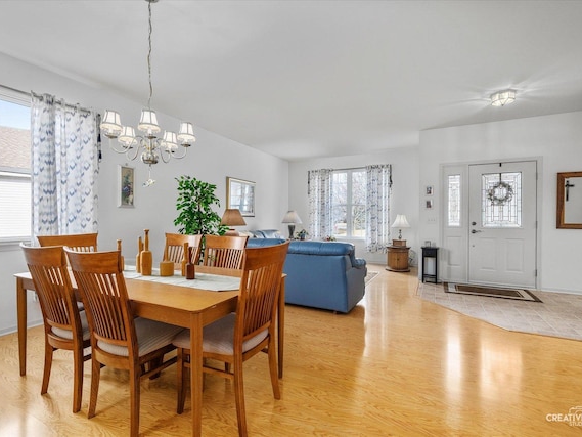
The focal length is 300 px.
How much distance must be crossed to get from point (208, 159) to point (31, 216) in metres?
2.80

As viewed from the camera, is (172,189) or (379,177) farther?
(379,177)

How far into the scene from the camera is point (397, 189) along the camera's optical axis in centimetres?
711

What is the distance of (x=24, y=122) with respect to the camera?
316 cm

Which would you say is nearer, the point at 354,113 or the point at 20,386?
the point at 20,386

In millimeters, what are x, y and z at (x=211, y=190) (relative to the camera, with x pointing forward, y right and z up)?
(4111, -1075, 373)

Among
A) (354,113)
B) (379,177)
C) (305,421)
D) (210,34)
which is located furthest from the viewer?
(379,177)

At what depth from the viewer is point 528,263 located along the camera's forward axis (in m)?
4.72

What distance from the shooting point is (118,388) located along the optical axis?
6.96 ft

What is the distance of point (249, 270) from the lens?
1621 millimetres

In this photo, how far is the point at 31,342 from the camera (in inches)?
112

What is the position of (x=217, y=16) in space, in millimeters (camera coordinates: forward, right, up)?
(2363, -571, 1566)

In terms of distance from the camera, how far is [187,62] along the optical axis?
3.07m

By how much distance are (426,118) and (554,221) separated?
2492 millimetres

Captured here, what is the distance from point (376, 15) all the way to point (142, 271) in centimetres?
262

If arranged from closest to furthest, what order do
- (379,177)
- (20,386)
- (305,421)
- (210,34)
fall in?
(305,421) < (20,386) < (210,34) < (379,177)

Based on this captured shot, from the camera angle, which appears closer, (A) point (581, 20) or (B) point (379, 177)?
(A) point (581, 20)

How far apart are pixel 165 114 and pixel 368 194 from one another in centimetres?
477

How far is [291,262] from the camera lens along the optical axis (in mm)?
3881

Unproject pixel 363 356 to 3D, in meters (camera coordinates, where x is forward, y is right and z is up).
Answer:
(2.55, 0.62, -1.17)

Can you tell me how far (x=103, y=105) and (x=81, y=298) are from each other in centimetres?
298

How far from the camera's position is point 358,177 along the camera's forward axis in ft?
25.0

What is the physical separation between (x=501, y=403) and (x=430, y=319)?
1556 millimetres
